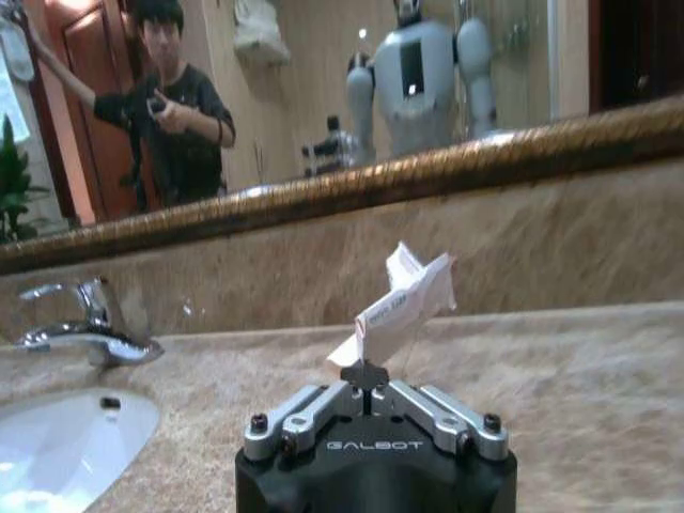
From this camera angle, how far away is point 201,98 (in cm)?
154.1

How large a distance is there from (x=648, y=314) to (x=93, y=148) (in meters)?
2.73

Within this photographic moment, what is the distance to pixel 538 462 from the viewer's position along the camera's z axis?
0.26m

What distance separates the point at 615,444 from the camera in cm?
25.9

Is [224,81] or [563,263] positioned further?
[224,81]

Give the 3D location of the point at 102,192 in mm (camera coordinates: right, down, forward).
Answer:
(-1552, -343, 2226)

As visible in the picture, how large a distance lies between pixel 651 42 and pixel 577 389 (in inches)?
51.04

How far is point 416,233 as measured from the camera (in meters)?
0.48

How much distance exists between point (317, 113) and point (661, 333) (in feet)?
8.78

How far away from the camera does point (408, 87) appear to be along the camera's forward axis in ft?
3.91

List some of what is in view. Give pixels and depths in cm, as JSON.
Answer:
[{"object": "sink", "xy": [59, 449], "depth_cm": 39.4}]

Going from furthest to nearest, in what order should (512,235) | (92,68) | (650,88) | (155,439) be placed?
(92,68) → (650,88) → (512,235) → (155,439)

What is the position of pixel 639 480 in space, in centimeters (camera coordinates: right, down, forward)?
(19.8, 10.8, 23.0)

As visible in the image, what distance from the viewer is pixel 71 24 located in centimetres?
207.5

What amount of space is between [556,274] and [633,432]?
0.20m

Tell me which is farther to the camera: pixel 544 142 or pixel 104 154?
pixel 104 154

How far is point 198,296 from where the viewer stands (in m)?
0.61

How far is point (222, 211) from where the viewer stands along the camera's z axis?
55.5 centimetres
